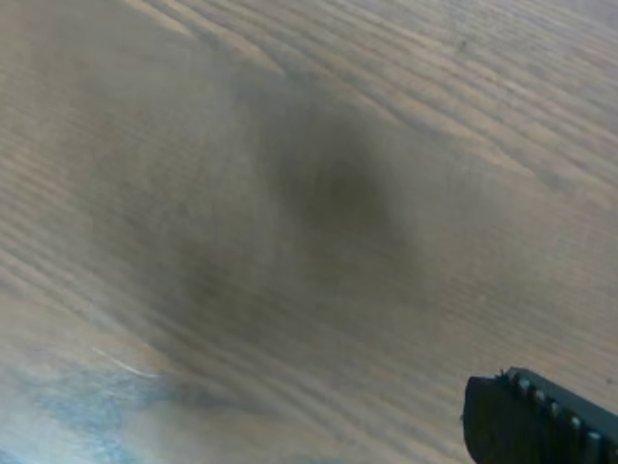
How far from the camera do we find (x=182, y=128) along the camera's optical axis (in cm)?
33.0

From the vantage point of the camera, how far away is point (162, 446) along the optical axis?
27.6cm

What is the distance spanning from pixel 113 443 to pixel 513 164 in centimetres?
27.1

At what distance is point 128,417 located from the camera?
10.88 inches

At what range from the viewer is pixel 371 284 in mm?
325

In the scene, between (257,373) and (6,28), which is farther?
(6,28)

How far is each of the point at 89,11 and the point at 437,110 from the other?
0.22m

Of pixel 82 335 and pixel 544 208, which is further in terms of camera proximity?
pixel 544 208

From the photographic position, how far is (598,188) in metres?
0.38

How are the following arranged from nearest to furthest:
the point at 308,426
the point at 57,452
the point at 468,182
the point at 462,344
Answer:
the point at 57,452, the point at 308,426, the point at 462,344, the point at 468,182

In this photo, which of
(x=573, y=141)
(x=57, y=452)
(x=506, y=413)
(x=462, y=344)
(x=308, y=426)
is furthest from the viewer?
(x=573, y=141)

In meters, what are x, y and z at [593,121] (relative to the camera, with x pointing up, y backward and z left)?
(0.069, -0.392, -0.173)

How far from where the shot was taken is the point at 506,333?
33.3cm

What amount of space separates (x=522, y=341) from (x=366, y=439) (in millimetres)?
101

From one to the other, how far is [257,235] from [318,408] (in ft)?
0.30

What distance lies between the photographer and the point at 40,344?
27.7cm

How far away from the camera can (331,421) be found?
0.978ft

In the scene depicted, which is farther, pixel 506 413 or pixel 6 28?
pixel 6 28

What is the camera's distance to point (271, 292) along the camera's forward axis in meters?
0.31

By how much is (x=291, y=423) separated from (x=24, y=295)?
0.15 m

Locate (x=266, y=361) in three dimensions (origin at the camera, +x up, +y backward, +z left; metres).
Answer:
(-0.065, -0.300, 0.023)

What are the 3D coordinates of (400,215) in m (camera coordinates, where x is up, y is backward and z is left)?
(0.009, -0.342, -0.049)

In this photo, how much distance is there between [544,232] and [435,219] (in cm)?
6.3
